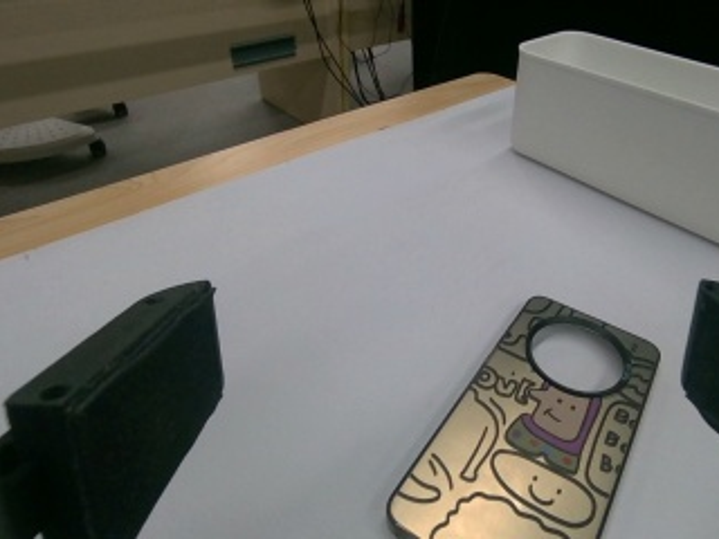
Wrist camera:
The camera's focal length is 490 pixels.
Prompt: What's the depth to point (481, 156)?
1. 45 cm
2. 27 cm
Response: 1.

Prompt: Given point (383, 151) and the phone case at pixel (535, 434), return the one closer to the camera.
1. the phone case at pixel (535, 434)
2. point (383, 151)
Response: 1.

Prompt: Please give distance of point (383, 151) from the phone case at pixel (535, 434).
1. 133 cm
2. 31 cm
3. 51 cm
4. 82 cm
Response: 2.

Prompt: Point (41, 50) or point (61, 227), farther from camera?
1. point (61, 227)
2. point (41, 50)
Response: 2.

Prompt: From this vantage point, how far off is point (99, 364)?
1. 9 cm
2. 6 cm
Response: 2.

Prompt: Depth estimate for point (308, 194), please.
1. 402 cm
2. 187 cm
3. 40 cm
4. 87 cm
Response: 3.

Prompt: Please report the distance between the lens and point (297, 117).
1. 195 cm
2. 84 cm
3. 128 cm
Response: 1.

